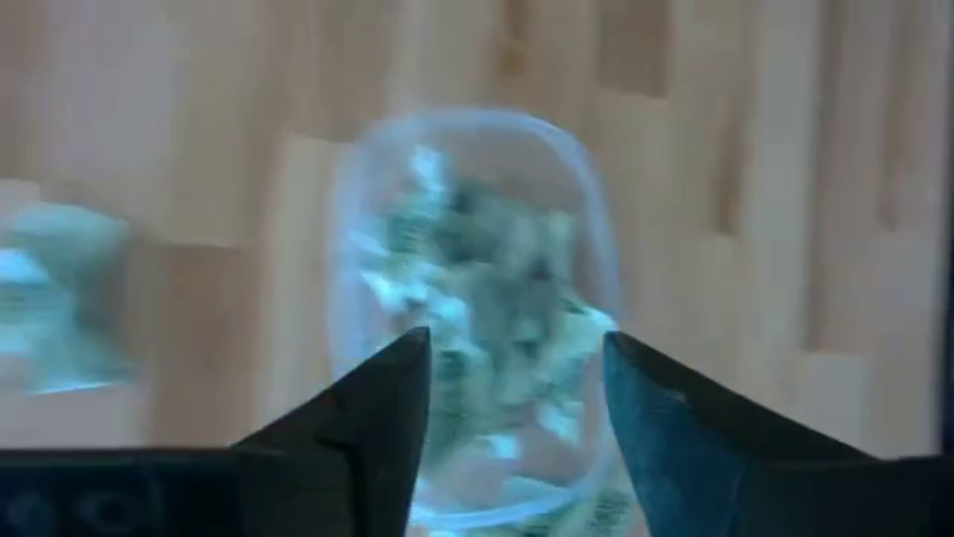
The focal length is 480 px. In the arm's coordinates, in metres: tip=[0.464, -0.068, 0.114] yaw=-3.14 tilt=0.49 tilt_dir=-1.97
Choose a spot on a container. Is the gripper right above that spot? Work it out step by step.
Container: at (470, 299)
Going straight down, the gripper lands at: (457, 340)
Error right in the image ≈ 0.005 m
Error up in the image ≈ 0.018 m
Image right, in the arm's axes = (cos(yaw), sin(yaw)) = (cos(-3.14), sin(-3.14)) = (-1.000, -0.002)
Image up, in the arm's axes = (-sin(yaw), cos(yaw)) = (0.002, -1.000)
Move = error right * image right + error up * image up = 0.005 * (-1.000, -0.002) + 0.018 * (0.002, -1.000) = (-0.005, -0.018) m
Goal = tip + move = (0.464, -0.068) + (-0.005, -0.018) = (0.459, -0.086) m
Distance to move = sqrt((-0.005)^2 + (-0.018)^2) = 0.019 m
Lined up (within 0.02 m)? 0.019 < 0.02, so yes
